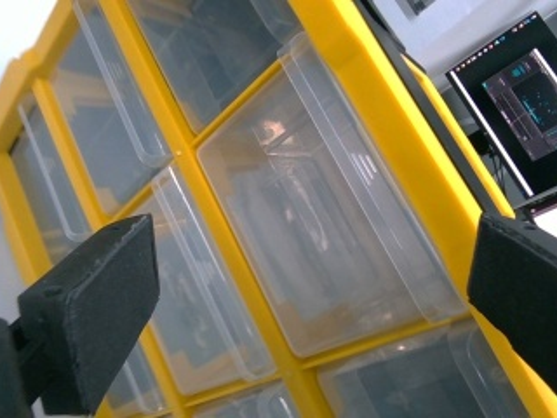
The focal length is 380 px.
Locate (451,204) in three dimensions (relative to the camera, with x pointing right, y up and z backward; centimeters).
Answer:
(5.8, 0.1, -12.6)

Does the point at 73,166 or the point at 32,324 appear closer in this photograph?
the point at 32,324

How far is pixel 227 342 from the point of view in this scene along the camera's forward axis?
190 mm

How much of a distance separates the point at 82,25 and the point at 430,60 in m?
1.340

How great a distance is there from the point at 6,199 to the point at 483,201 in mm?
335

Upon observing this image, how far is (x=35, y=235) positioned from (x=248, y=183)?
22.1 cm

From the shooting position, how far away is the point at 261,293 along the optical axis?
0.182 meters

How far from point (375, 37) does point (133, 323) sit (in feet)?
0.429

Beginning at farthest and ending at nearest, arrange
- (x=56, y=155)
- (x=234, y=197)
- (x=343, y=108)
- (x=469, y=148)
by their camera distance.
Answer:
(x=56, y=155)
(x=469, y=148)
(x=234, y=197)
(x=343, y=108)

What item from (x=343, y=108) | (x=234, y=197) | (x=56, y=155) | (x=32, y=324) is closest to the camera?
(x=32, y=324)

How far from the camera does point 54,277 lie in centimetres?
6.8

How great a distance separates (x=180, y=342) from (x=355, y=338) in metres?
0.113

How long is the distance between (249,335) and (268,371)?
20 mm

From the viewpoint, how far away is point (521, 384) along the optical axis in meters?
0.118

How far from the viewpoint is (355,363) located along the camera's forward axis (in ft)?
0.535

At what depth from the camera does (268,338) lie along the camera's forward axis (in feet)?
0.591

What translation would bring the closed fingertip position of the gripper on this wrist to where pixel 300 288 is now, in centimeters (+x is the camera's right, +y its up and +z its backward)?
(0.0, -2.9, -5.8)

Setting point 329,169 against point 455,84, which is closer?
point 329,169

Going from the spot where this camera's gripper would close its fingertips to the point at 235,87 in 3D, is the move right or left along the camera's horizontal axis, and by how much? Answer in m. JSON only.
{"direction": "left", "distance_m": 0.030}

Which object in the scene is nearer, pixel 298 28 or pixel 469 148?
pixel 298 28

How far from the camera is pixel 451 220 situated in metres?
0.127

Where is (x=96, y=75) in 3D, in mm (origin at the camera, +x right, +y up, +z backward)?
(-113, 83, -234)

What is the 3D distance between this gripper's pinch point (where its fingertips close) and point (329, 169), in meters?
0.050

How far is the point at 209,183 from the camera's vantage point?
0.624 ft

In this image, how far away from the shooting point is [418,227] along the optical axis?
0.439 feet

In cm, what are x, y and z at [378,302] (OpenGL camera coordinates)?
(4.0, -3.7, -15.1)

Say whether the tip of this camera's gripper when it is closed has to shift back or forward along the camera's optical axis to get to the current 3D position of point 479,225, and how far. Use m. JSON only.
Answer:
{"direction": "back", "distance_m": 0.022}
